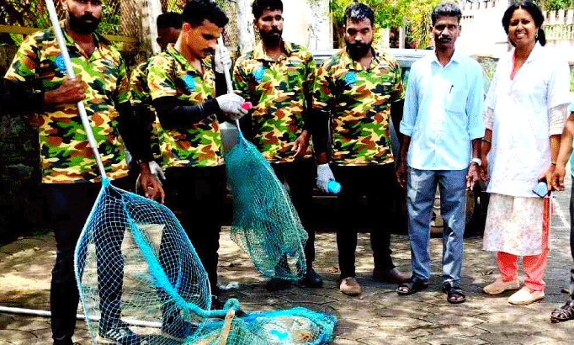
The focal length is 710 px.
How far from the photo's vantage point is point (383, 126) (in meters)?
5.08

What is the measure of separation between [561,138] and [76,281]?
3174 mm

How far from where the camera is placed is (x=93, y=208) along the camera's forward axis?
3623mm

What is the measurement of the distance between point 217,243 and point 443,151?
1.69 m

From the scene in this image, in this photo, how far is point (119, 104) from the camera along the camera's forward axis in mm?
4063

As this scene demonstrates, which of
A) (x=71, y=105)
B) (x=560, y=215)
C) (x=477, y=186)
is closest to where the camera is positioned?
(x=71, y=105)

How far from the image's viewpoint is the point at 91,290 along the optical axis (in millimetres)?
3989

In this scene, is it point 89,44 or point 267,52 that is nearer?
point 89,44

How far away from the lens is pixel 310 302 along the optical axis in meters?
5.02

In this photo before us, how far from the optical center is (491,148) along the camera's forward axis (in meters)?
5.06

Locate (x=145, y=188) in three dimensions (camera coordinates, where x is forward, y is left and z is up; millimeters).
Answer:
(4274, 852, -94)

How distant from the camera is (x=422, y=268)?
5.17 metres

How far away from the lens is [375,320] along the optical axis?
4623 millimetres

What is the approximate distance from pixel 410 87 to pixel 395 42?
3049cm

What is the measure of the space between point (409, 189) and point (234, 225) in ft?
4.26

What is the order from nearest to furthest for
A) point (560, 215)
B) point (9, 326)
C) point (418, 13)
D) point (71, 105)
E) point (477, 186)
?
point (71, 105)
point (9, 326)
point (477, 186)
point (560, 215)
point (418, 13)

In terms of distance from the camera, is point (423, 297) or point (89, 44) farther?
point (423, 297)

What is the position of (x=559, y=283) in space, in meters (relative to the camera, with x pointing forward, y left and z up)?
(5.41, -2.11, -0.86)

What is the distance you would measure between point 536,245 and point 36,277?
3898mm

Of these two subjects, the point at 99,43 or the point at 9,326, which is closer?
the point at 99,43

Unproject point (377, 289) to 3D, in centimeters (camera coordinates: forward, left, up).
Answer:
(532, -68, -88)

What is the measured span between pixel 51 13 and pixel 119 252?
4.44ft

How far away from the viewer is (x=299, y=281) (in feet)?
17.8
